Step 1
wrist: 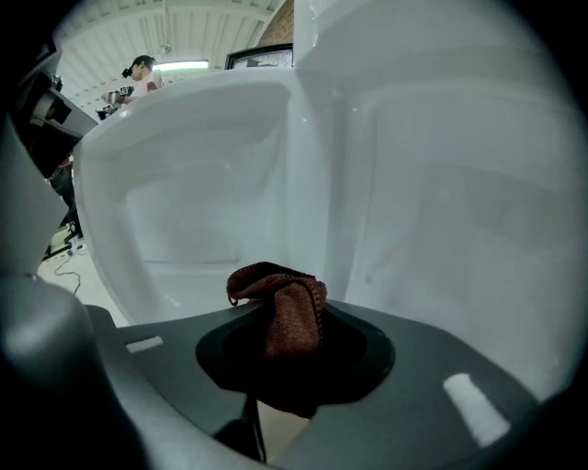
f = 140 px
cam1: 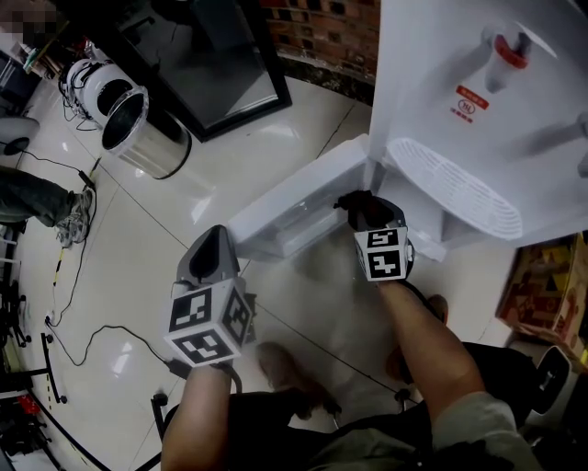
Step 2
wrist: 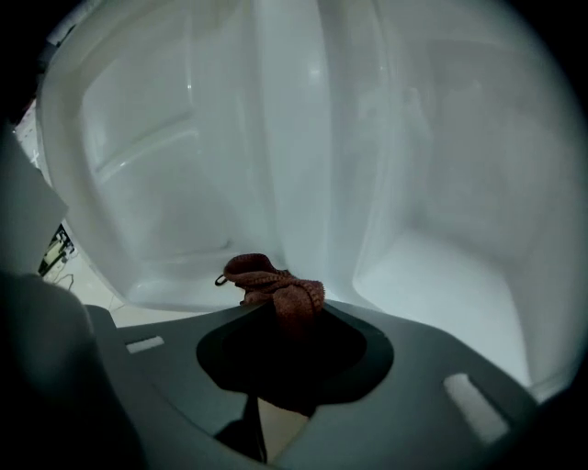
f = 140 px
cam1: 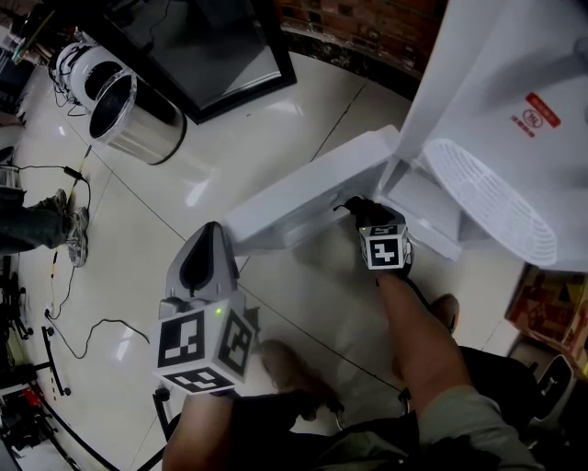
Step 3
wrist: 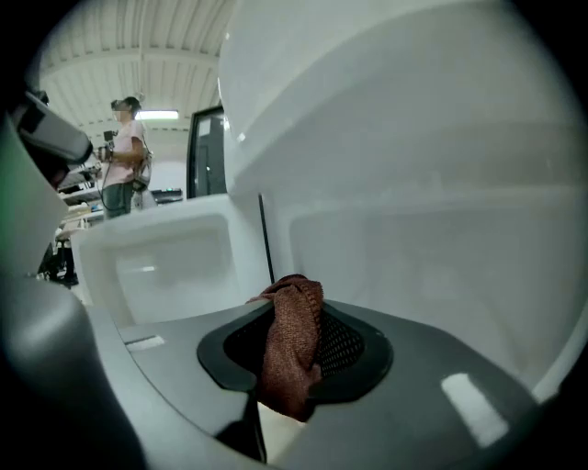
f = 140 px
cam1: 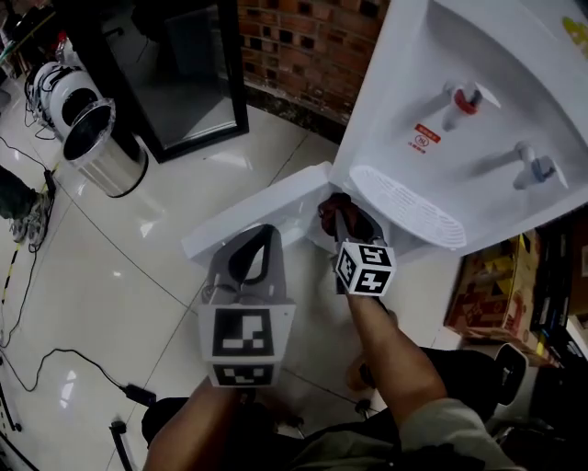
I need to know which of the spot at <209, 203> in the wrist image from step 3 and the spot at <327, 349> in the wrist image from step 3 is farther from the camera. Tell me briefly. The spot at <209, 203> in the wrist image from step 3 is deeper.
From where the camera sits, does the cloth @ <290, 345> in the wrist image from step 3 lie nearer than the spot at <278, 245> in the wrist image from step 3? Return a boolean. true
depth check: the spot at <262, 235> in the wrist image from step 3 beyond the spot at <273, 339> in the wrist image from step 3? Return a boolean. true
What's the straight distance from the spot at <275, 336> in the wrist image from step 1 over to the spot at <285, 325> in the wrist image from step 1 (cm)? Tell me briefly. About 1.2 centimetres, straight-line.
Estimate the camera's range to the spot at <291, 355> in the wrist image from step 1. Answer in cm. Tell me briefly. It's about 6.6 centimetres away.
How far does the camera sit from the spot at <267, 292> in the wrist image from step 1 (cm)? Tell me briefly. That's 9.1 centimetres.
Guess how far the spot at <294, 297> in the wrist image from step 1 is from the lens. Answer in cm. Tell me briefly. Around 8.0 centimetres.
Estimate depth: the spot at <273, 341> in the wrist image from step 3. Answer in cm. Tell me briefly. Depth: 7.8 centimetres.
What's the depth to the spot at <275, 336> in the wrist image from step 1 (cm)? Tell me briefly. Close to 7.2 centimetres.
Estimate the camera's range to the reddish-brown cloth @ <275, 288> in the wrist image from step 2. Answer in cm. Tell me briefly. Maybe 9.7 centimetres.
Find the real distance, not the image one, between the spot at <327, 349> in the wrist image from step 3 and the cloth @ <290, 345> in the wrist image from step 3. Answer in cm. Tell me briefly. I get 2.6 centimetres.
